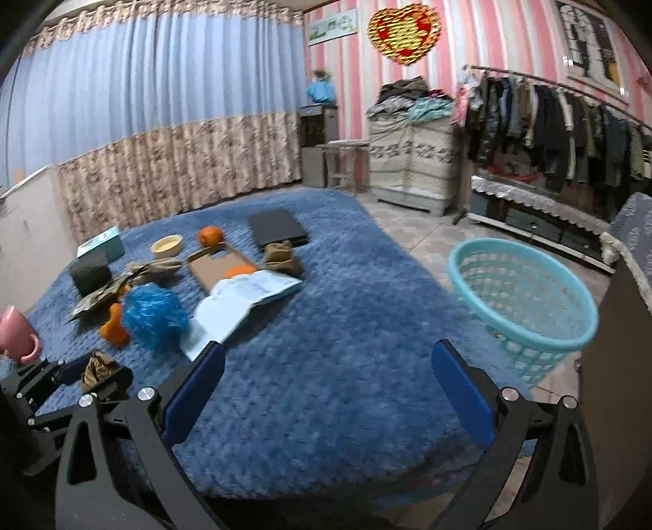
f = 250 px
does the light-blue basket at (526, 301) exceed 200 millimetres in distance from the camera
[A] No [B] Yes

B

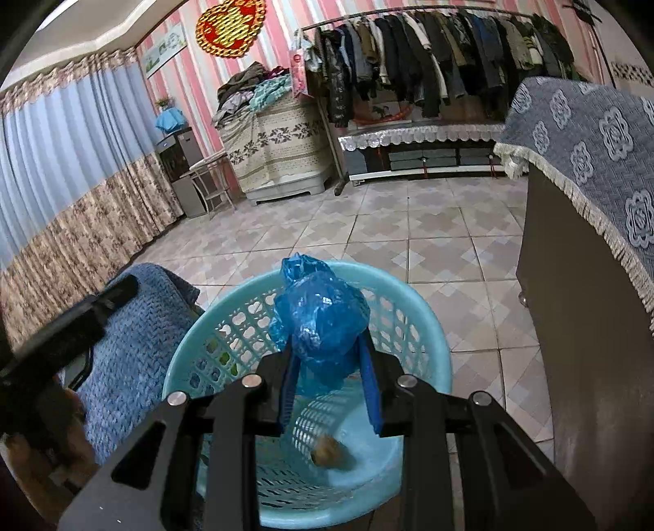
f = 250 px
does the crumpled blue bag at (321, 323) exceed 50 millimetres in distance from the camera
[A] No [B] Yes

B

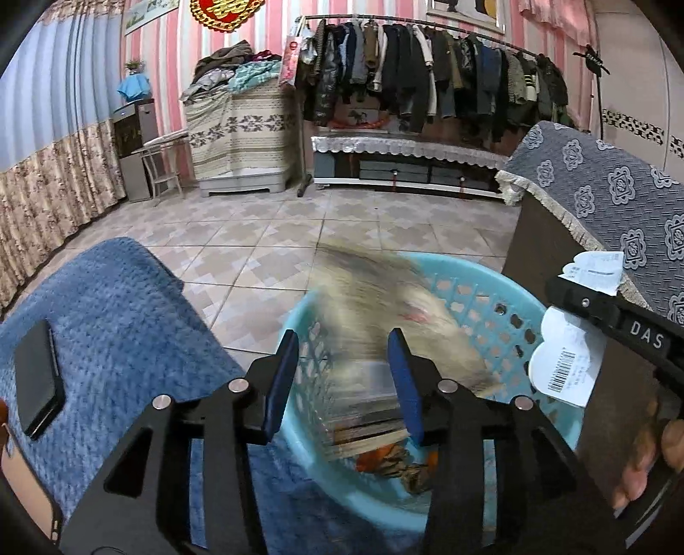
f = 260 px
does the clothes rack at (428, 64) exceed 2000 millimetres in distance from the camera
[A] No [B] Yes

A

